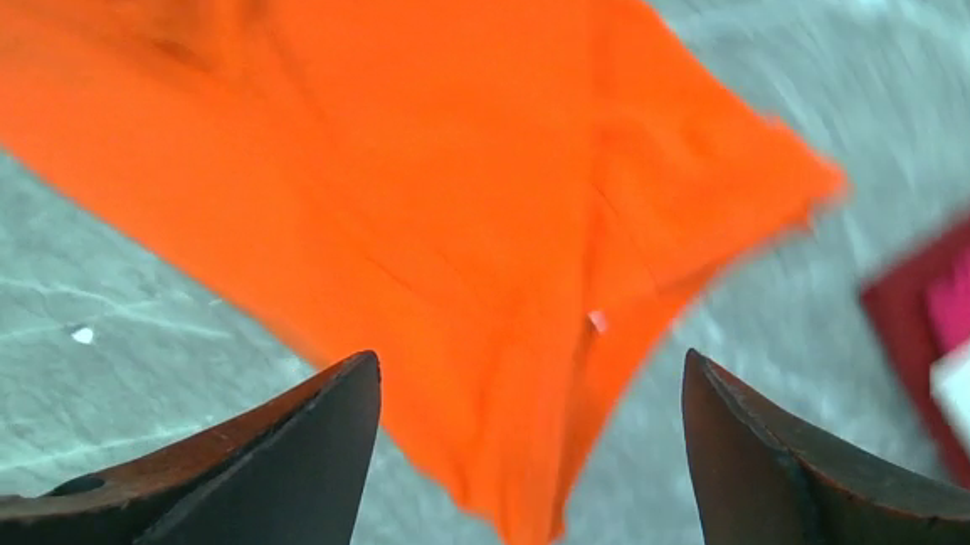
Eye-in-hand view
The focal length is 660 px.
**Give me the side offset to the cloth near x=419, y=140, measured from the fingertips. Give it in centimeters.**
Left: 4.7 cm

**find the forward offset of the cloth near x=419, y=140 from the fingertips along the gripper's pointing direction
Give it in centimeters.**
12.8 cm

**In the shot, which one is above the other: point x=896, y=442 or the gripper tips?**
The gripper tips

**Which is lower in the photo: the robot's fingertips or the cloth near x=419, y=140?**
The robot's fingertips

